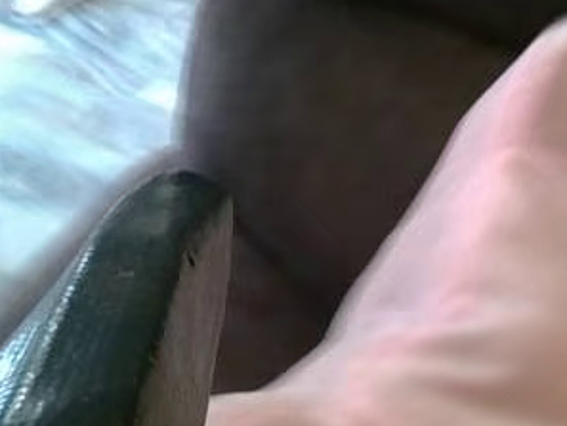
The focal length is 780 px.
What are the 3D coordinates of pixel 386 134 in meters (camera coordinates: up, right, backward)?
(0.055, 0.072, -0.530)

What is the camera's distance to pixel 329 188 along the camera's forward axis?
0.542 meters

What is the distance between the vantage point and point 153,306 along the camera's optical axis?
68 mm

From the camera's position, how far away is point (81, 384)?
0.204 ft

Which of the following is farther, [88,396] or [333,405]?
[333,405]

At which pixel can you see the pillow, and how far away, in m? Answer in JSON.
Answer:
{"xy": [483, 331], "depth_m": 0.256}

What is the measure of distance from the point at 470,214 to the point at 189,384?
0.850ft

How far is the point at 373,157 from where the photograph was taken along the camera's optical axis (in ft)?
1.748

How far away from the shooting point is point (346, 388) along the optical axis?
23.5 centimetres

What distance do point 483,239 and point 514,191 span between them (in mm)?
42

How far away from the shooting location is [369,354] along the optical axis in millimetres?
265

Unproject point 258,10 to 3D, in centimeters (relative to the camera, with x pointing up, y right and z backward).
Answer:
(14.7, -1.8, -55.0)

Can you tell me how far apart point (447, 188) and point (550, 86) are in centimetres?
7.7

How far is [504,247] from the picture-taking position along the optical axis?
29.1 cm

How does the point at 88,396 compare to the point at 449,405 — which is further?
the point at 449,405

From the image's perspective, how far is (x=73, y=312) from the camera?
0.224ft

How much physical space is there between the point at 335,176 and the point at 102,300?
475 millimetres
